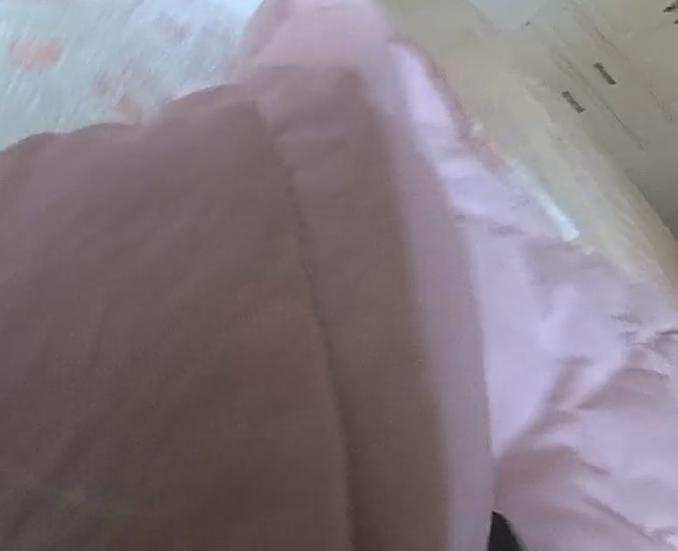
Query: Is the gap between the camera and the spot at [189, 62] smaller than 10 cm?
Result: no
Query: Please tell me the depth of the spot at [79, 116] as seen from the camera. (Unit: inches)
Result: 8.2 in
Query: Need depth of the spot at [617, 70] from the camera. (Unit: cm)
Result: 209.1 cm
